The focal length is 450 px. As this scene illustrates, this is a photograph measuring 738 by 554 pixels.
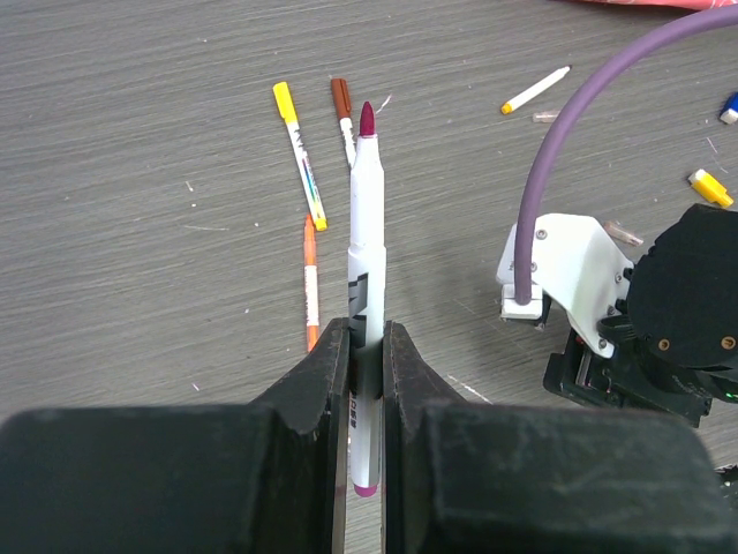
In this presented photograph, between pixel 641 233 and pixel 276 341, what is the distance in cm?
33.1

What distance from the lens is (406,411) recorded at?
0.08 meters

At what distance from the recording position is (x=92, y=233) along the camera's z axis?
0.37 meters

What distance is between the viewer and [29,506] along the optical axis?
2.9cm

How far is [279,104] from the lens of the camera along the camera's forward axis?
39.3 centimetres

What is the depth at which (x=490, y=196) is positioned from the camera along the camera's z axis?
0.40m

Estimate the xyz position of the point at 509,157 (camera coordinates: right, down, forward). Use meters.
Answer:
(0.126, -0.110, 0.405)

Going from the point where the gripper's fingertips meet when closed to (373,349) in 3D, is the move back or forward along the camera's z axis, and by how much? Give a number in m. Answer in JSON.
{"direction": "back", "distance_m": 0.024}

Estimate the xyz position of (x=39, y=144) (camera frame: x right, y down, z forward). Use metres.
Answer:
(-0.282, -0.115, 0.381)

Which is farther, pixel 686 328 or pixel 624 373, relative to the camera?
pixel 624 373

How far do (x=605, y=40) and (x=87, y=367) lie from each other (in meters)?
0.55

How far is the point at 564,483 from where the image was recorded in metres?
0.03

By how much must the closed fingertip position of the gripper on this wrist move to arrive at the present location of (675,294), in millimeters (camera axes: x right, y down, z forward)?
(113, -11, 13)

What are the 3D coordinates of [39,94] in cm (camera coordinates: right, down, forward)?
(-28.9, -16.2, 39.1)

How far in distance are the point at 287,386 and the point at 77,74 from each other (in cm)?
44.2

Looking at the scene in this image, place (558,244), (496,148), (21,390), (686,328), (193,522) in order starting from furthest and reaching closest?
1. (496,148)
2. (21,390)
3. (558,244)
4. (686,328)
5. (193,522)

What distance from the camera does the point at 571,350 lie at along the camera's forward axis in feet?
0.84

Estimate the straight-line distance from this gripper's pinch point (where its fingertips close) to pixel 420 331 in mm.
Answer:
224

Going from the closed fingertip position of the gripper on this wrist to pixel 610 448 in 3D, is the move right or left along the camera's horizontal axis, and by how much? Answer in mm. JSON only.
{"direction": "right", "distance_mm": 20}

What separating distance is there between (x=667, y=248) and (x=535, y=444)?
0.557 ft

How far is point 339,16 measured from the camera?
427mm

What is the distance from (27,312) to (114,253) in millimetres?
79

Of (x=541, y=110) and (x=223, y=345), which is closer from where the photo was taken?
(x=223, y=345)

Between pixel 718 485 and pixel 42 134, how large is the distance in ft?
1.60

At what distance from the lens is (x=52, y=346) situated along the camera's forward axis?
347mm

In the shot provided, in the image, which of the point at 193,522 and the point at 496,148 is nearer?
the point at 193,522

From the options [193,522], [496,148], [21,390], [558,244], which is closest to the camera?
[193,522]
